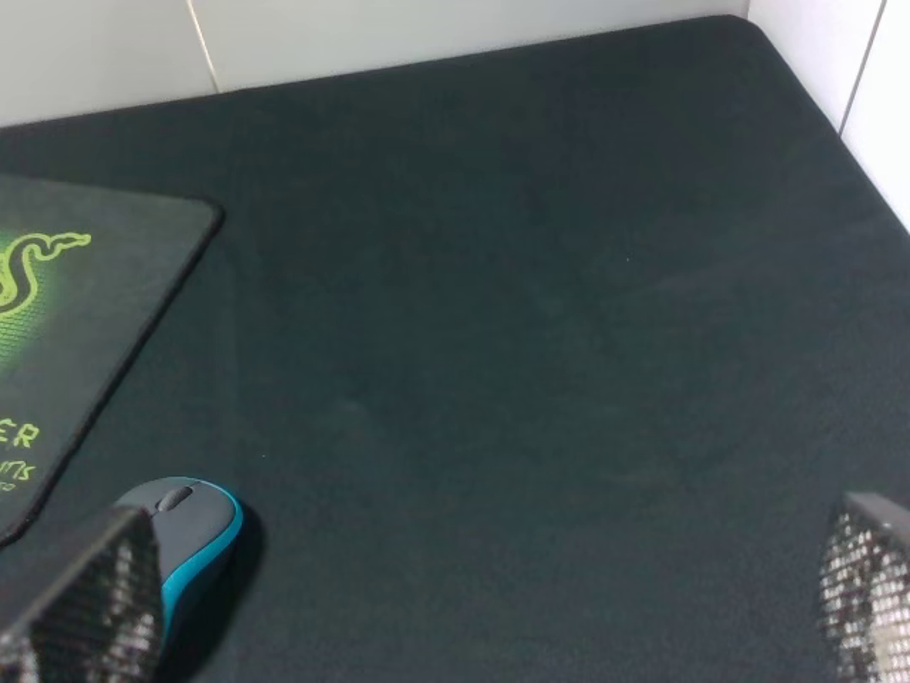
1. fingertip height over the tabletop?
Around 244 mm.
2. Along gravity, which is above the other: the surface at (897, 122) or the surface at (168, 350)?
The surface at (897, 122).
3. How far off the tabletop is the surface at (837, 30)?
Around 45 mm.
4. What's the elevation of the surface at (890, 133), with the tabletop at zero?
Around 22 mm.
